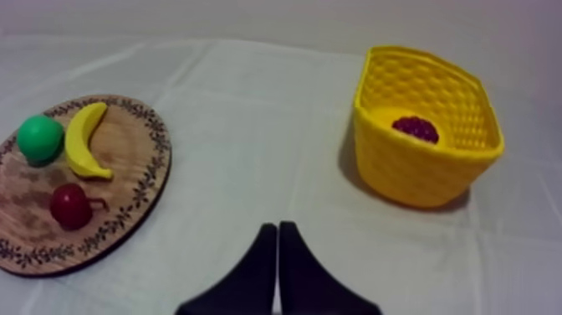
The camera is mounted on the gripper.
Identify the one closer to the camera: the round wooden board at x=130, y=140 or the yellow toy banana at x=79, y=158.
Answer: the yellow toy banana
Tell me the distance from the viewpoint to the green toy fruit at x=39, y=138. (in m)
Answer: approx. 0.320 meters
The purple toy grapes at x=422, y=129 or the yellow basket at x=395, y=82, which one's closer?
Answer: the purple toy grapes
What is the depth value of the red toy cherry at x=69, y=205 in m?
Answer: approx. 0.270 meters
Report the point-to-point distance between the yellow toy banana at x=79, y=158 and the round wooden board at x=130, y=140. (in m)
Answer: approx. 0.077 meters
